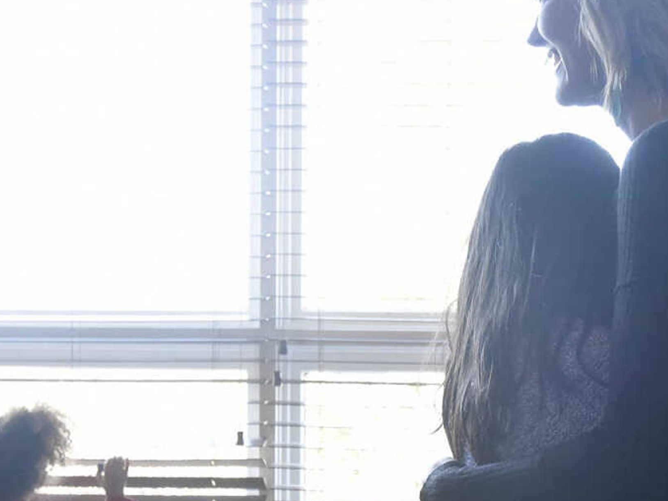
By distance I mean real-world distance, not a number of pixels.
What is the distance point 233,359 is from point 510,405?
1513 millimetres

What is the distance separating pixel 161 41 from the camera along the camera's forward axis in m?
2.47

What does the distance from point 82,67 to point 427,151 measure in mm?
790

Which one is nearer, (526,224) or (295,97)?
(526,224)

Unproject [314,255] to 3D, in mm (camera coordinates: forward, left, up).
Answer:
(2422, 42, -12)

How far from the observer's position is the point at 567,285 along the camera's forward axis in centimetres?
95

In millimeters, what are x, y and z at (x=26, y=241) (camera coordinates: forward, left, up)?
(2500, 688, 18)

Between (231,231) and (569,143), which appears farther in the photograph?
(231,231)

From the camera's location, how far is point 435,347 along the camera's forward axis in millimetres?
2320

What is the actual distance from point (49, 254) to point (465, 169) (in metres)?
0.94

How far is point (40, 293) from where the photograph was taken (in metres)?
2.50

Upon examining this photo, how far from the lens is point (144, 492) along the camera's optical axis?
2.38 m

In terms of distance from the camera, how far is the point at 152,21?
2473 mm

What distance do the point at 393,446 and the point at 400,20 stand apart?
912 millimetres

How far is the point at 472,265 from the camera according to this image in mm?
1029

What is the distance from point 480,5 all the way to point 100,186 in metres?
0.91

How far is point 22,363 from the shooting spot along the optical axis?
2.50 meters

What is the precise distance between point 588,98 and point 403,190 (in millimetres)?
1294

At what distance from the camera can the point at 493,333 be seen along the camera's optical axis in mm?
986

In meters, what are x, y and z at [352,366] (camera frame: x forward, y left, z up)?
(2.40, -0.04, -0.25)
